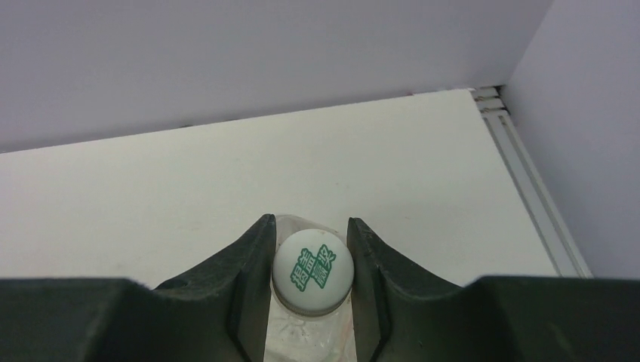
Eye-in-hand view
point (56, 41) camera depth (m)	0.448
estimated 3D distance, point (244, 253) to point (312, 157) (m)	0.476
farther item, point (315, 124) vs point (244, 253)	point (315, 124)
depth order point (226, 18) vs point (312, 157) - farther	point (312, 157)
d(point (315, 124), point (87, 210)) (m)	0.419
distance from camera to point (462, 103) (m)	0.606
